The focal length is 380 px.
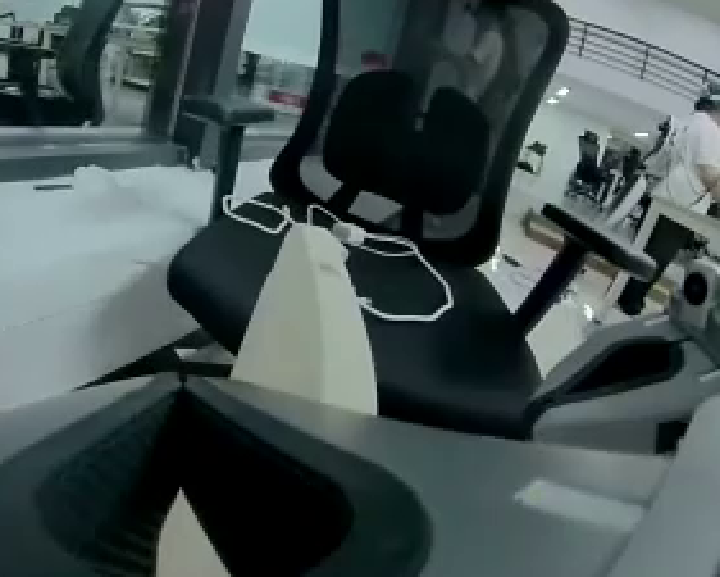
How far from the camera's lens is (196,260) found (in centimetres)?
44.2

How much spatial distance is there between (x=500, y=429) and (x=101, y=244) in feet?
1.92

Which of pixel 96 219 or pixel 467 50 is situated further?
pixel 467 50

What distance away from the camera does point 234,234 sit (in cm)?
52.5

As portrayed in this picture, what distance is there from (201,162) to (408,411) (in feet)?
2.66

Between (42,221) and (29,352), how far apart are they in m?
0.21

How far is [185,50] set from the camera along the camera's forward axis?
2.640 ft

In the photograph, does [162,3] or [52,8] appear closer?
[52,8]

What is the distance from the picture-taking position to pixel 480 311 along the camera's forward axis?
2.142ft

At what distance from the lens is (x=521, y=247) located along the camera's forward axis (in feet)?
10.65

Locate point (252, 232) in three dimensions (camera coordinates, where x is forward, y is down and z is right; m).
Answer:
(0.557, -0.080, -0.153)

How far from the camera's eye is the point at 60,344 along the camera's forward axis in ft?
1.60

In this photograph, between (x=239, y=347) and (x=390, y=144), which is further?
(x=390, y=144)

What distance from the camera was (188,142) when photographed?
0.91 m

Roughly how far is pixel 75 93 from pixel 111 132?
162mm

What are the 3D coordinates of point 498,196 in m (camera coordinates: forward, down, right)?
(0.797, -0.167, 0.275)

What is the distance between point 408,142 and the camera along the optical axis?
0.78 meters
